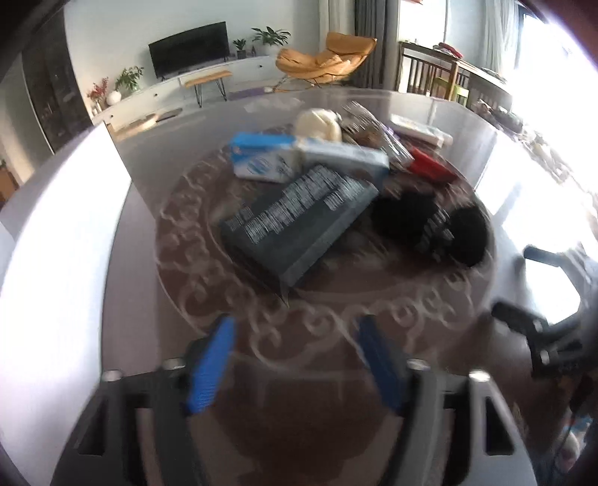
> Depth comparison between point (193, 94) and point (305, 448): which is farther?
point (193, 94)
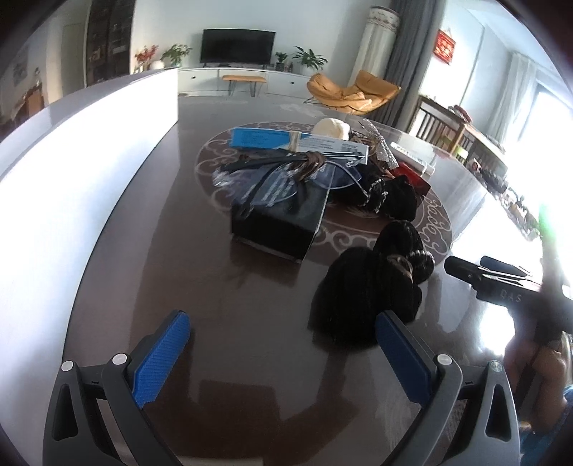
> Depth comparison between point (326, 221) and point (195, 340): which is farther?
point (326, 221)
